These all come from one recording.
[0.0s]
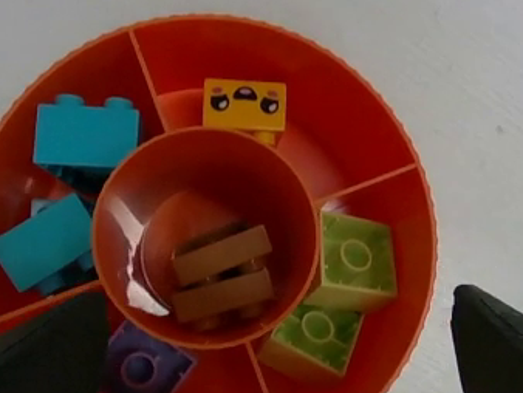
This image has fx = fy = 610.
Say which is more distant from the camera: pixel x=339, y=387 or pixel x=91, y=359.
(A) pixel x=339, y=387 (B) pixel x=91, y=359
A
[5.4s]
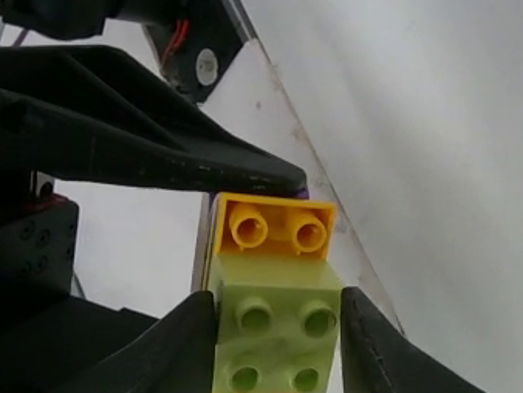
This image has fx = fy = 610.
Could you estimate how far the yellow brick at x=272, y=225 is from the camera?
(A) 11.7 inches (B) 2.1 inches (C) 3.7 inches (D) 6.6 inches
D
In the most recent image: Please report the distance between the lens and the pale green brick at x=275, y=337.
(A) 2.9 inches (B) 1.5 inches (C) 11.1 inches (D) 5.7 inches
D
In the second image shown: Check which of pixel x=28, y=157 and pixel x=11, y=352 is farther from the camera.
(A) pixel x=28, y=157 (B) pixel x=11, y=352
B
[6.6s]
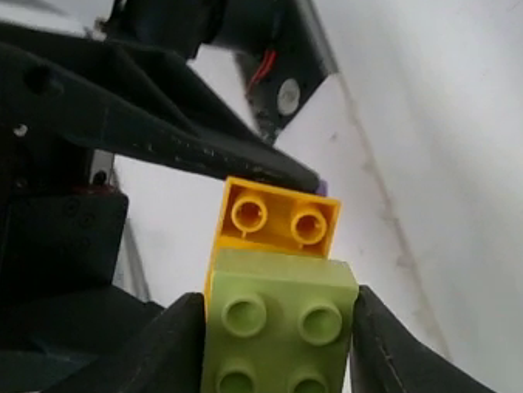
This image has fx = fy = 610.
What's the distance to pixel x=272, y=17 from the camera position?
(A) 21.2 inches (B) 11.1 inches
A
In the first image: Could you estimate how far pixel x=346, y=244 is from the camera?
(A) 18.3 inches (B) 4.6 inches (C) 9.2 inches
C
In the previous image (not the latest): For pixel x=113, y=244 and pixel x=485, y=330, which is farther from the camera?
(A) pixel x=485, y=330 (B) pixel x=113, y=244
B
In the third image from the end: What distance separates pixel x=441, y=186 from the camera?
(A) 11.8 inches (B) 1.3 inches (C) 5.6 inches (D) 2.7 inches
A
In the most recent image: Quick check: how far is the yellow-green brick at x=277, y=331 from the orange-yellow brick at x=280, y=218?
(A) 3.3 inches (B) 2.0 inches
B
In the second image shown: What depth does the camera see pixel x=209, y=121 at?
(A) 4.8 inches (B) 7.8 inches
B
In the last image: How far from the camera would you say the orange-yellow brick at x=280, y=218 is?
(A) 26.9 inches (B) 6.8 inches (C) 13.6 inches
B
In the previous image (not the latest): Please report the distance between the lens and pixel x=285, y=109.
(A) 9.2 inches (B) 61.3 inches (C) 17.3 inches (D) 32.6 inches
C
